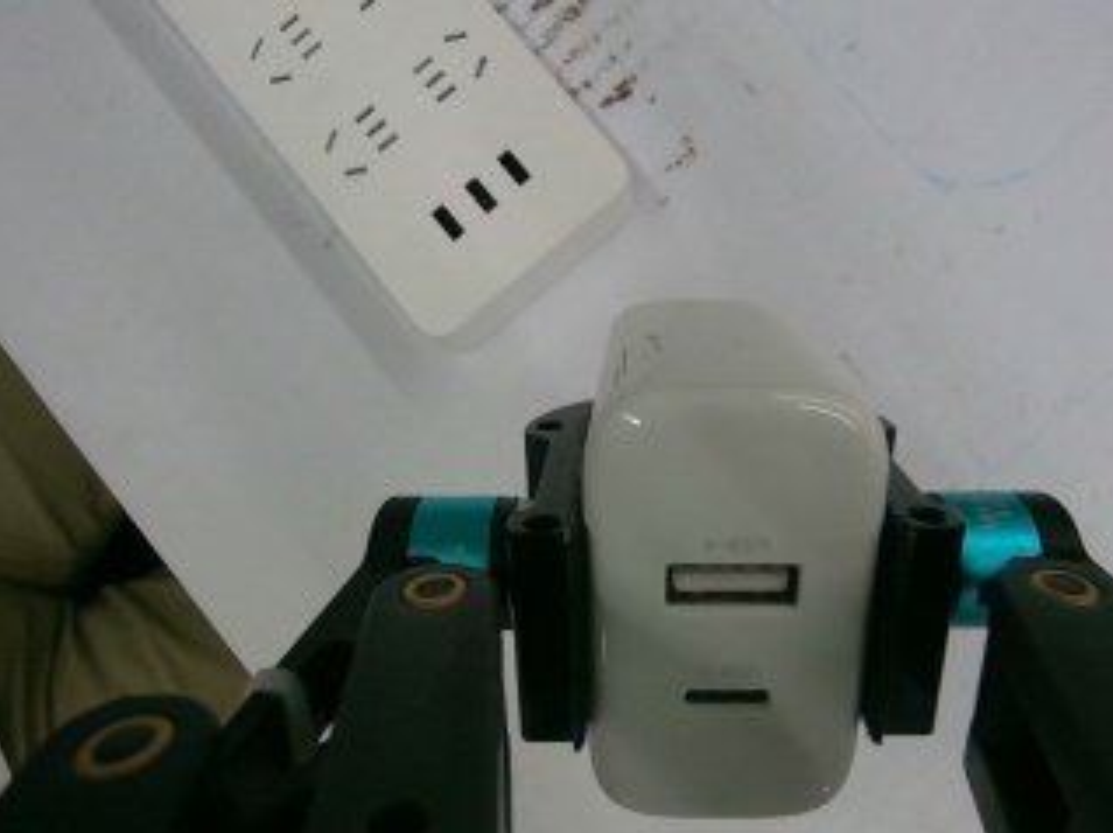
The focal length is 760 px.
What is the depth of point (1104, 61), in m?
0.265
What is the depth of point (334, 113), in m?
0.251
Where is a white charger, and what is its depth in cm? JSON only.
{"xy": [736, 614], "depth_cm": 7.9}
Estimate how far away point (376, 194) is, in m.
0.249
